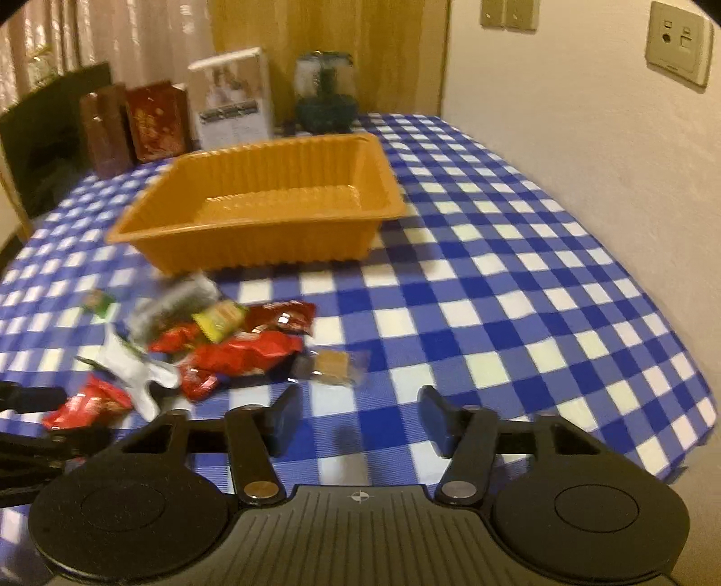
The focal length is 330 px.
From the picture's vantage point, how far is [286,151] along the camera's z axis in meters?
0.388

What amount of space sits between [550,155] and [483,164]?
0.121m

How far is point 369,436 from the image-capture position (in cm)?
19.5

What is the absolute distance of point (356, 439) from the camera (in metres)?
0.194

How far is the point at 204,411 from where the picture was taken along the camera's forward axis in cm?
20.2

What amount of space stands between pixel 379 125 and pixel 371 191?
1.301 ft

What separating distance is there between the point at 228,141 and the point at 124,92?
270 millimetres

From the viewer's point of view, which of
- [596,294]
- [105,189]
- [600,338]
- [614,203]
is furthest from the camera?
[105,189]

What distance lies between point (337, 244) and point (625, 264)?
13.48 inches

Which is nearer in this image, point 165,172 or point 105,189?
point 165,172

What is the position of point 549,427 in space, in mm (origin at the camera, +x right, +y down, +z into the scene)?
(50, 31, 76)

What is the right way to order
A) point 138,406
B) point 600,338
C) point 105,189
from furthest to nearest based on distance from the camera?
point 105,189 > point 600,338 > point 138,406

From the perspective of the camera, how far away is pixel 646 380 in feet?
0.685

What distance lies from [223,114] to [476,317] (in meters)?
0.545

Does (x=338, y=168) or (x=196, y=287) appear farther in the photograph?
(x=338, y=168)

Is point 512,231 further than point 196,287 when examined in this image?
Yes

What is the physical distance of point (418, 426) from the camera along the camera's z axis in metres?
0.199

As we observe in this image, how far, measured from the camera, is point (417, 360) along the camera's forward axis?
0.766 feet

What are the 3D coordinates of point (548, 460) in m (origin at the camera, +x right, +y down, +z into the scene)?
(0.042, 0.033, 0.062)

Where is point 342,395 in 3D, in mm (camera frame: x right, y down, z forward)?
(-12, 54, 215)

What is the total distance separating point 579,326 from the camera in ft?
0.834

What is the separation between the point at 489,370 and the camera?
0.226 m

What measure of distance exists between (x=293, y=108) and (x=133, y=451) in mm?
748
